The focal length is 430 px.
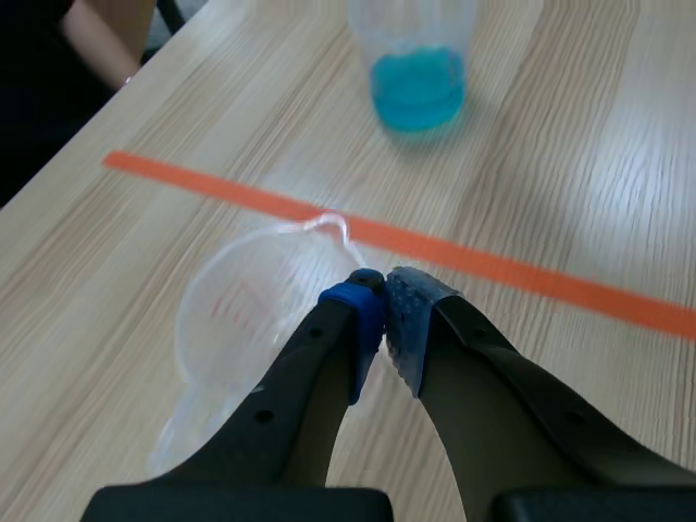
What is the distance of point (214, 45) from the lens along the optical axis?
18.91 inches

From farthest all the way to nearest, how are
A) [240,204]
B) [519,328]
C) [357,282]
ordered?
[240,204]
[519,328]
[357,282]

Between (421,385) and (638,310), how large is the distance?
206 mm

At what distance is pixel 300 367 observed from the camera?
7.9 cm

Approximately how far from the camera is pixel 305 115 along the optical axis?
388mm

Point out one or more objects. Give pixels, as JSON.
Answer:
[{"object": "empty measuring cup", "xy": [234, 317]}]

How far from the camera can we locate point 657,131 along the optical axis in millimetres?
310

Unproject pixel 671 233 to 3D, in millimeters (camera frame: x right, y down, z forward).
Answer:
(203, -23, 268)

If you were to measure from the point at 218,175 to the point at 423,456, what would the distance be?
10.86 inches

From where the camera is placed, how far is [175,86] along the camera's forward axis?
0.452m

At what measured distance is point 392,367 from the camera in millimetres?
256

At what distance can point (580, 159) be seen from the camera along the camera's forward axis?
0.309 m

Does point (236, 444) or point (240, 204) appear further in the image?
point (240, 204)

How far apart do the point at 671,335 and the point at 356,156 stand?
9.68 inches

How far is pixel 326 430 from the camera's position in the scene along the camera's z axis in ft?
0.281

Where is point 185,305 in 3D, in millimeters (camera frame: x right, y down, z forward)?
(-118, 25, 304)

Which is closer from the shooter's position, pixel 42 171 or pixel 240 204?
pixel 240 204

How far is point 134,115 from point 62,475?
0.340 meters
